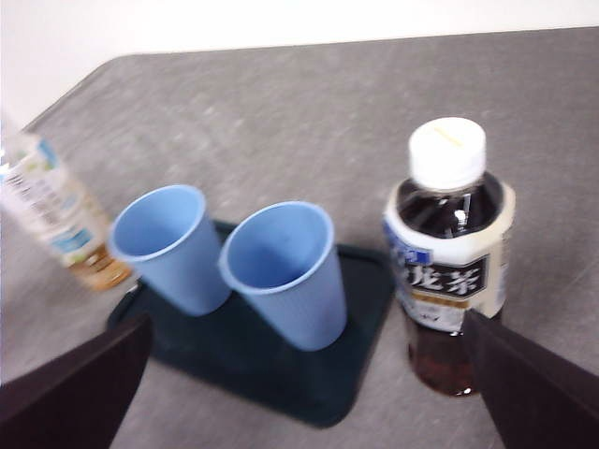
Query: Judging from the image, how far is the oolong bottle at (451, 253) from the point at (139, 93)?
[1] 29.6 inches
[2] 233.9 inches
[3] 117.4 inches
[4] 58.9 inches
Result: 1
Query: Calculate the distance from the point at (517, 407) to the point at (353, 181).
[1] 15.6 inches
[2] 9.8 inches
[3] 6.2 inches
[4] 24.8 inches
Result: 1
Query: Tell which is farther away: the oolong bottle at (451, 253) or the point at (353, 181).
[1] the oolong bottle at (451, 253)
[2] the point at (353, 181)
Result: 2
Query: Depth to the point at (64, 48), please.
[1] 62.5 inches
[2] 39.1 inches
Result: 2
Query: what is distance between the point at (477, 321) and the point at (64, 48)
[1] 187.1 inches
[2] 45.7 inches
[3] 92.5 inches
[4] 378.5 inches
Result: 2
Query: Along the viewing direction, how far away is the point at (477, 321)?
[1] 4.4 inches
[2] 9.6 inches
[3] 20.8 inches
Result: 1
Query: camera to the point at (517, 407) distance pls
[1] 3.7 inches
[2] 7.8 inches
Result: 1
